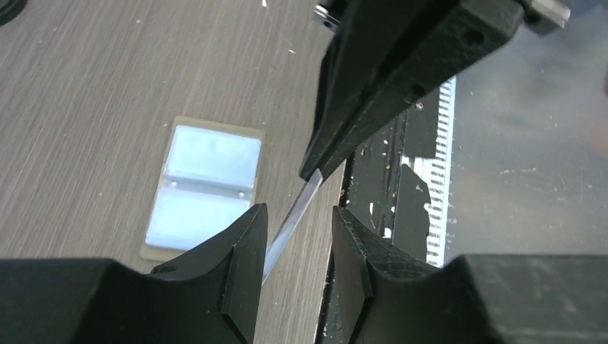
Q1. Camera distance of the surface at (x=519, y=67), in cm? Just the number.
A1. 47.1

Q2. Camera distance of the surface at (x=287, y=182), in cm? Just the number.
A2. 35.9

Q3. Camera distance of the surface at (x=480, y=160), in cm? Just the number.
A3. 41.1

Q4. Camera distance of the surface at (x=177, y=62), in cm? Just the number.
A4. 37.7

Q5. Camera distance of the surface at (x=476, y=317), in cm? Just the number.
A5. 3.2

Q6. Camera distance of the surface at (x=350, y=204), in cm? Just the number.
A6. 36.5

